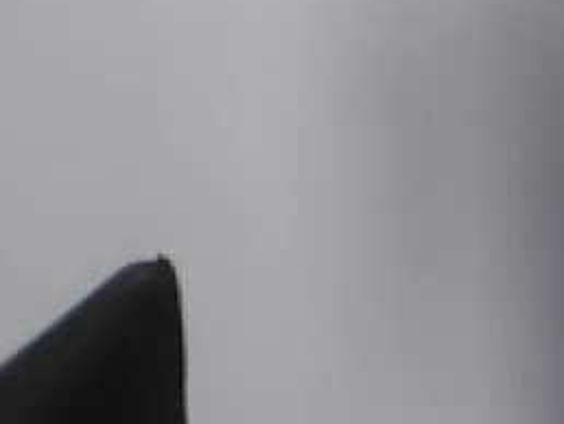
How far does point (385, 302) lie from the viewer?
36.7cm

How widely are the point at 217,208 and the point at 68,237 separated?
0.049 metres

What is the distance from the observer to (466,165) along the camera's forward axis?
0.351 metres

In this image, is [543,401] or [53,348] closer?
[53,348]

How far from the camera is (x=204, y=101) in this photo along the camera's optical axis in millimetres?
353

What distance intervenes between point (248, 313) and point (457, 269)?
0.071 m

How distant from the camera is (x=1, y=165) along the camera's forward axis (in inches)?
14.34

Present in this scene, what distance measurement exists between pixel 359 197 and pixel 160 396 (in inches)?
9.57

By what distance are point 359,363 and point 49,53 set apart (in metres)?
0.144

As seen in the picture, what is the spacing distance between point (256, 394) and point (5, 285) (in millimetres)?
90

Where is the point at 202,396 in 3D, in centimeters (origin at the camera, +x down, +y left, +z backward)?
(6.1, 2.5, -38.1)

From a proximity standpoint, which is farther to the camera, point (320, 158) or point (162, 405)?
point (320, 158)

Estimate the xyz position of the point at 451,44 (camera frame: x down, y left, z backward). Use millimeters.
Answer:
(-53, -54, -341)

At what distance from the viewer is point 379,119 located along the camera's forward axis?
349mm

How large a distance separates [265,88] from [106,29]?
0.175ft

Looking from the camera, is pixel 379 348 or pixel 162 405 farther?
pixel 379 348

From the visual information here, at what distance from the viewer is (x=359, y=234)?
14.21 inches

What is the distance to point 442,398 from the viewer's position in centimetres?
37.5

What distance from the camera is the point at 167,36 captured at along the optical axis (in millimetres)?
348

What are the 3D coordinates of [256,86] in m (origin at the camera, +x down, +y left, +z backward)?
(-0.040, 0.008, -0.350)

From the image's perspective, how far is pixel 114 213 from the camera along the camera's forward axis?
0.366 metres
